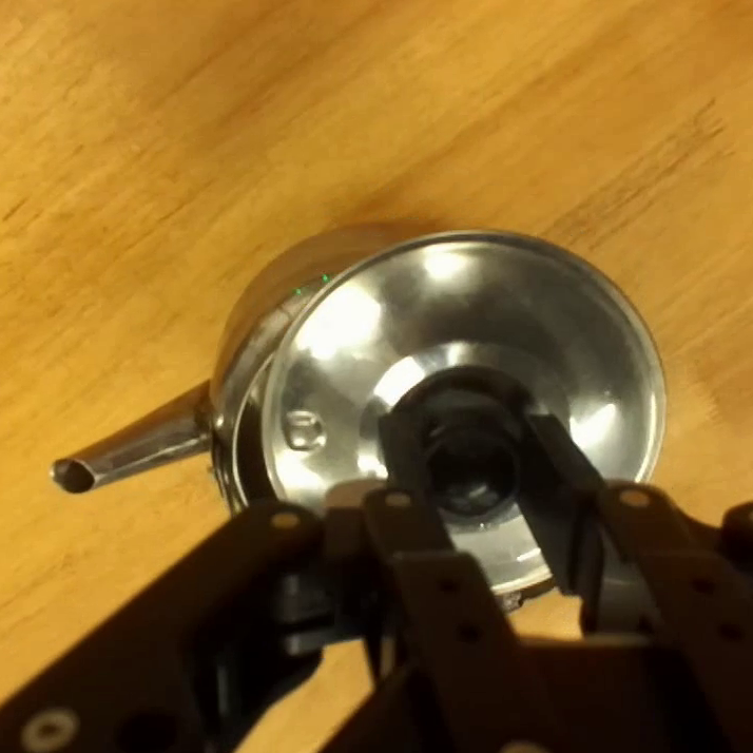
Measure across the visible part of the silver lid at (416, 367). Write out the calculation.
Real size ≈ 8.9 cm
Endpoints: (267, 382), (653, 345)
Apparent size = √((653 − 267)² + (382 − 345)²) = 388 px
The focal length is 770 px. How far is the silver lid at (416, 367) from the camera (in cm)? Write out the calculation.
Distance from the camera = focal length × real size ÷ apparent size = 770 × 8.9 ÷ 388 = 17.7 cm
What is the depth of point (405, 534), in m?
0.12
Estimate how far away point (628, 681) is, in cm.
8.9
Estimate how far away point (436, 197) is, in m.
0.27
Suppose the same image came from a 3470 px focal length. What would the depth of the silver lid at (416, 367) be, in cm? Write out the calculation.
Distance from the camera = focal length × real size ÷ apparent size = 3470 × 8.9 ÷ 388 = 79.6 cm
